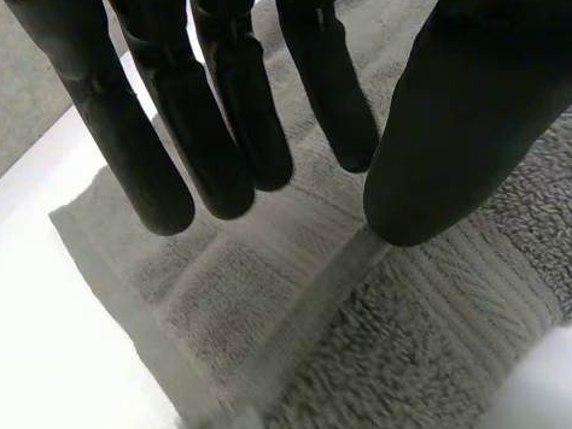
### What's the camera's distance to point (36, 163)? Report lengths in mm.
551 mm

### Distance from camera to point (71, 110): does it exceed 900 mm?
no

### What is the Euclidean distance between point (36, 163) and point (4, 176)? Report lengths in mm.
78 mm

### please estimate depth for point (25, 88)
Report lengths in mm.
602 mm

### Give the 3D distance separating point (71, 110) and point (57, 142). Report lengths in mm.
80 mm

### Checking: how far is point (60, 137) from my camera right now? Report lengths in mm.
571 mm

### Looking at this photo, what's the depth of point (57, 142)? Report lengths in mm.
562 mm

